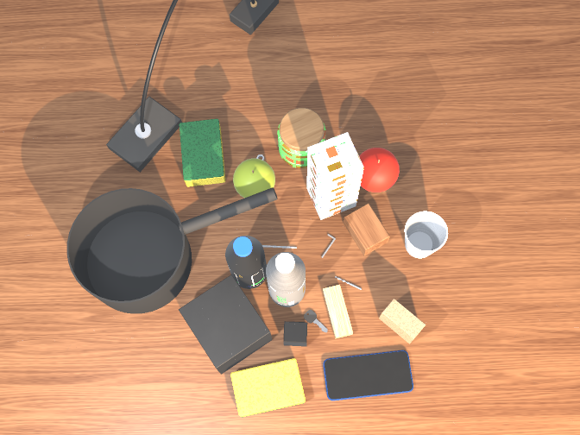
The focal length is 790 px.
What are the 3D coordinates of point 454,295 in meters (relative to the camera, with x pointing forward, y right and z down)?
(1.409, 0.289, 0.138)

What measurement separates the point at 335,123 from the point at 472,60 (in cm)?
29.6

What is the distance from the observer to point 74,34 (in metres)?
1.577

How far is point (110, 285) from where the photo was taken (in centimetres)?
141.9

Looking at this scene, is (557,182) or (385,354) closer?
(385,354)

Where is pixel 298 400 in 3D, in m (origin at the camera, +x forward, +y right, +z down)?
(1.327, 0.014, 0.305)

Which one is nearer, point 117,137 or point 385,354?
point 385,354

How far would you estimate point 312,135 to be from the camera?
1402 millimetres

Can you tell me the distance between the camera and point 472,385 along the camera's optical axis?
1363 millimetres

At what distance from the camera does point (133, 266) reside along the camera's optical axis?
1.429 metres

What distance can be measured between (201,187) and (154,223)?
111 mm

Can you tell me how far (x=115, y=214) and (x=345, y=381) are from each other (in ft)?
1.675

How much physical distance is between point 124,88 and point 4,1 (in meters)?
0.328

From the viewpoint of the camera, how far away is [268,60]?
1553 millimetres

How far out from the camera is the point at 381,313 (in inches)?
53.20

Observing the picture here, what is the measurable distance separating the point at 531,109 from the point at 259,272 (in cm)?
61.3

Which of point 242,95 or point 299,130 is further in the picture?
point 242,95

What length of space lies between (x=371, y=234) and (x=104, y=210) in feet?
1.556

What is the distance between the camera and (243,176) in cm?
140.9

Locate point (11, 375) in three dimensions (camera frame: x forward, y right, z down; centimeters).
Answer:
(137.7, -48.8, 27.6)

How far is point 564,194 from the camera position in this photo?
1.462 metres
